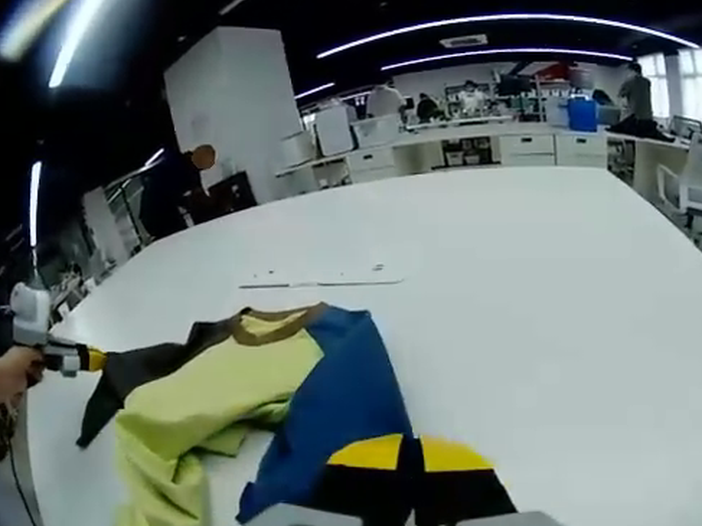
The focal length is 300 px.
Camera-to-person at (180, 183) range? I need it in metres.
About 2.08 m from the camera.
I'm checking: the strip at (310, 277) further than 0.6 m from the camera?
nope
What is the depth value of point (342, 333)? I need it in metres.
Roughly 0.30 m.
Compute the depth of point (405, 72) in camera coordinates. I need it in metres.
Estimated at 5.19 m.
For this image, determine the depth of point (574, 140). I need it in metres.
It's 1.53 m away.
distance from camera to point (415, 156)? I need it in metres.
Roughly 2.63 m from the viewpoint.
